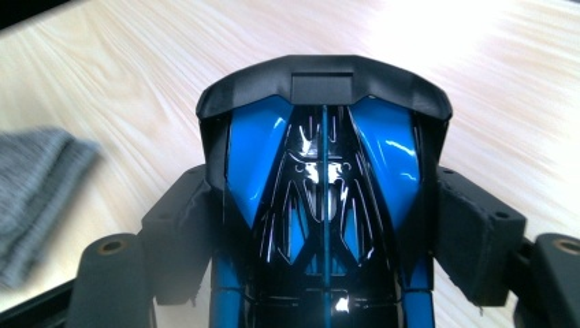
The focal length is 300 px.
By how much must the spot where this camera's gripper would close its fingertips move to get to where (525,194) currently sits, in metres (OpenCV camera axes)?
(0.129, 0.012, 0.059)

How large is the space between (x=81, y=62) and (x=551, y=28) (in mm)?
441

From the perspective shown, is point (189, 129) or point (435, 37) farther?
point (435, 37)

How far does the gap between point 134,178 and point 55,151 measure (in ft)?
0.162

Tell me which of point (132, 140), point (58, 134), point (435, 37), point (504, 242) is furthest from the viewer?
point (435, 37)

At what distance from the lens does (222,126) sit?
0.079 m

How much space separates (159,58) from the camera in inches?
11.46

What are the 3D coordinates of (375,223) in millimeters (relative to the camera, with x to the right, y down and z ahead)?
(21, 15, 73)

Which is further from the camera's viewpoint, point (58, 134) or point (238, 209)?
point (58, 134)

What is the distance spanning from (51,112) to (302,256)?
0.294 metres

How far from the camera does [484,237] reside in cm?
6.1

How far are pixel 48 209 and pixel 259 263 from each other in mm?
178

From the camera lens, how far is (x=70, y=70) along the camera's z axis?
0.973 feet

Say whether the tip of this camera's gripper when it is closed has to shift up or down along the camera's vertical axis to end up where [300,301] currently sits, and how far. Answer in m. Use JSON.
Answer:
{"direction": "down", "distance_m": 0.027}

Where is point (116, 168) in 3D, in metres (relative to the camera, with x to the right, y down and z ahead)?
(-0.126, 0.004, 0.216)

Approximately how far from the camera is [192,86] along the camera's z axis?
0.260 meters

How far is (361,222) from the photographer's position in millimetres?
74

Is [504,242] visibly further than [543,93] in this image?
No

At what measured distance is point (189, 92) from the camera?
0.256 metres

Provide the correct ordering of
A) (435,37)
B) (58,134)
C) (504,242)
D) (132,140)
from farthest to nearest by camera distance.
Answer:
(435,37) > (132,140) > (58,134) > (504,242)

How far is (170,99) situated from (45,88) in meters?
0.137

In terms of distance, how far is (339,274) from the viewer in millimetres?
73

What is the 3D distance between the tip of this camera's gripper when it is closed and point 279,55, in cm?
19.2

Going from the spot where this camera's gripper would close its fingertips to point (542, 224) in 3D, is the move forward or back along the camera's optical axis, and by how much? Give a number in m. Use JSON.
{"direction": "forward", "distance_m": 0.048}

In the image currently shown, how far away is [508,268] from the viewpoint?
2.42 inches

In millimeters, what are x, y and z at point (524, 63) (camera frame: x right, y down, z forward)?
(185, -79, 232)

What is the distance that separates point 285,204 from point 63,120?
0.876 ft
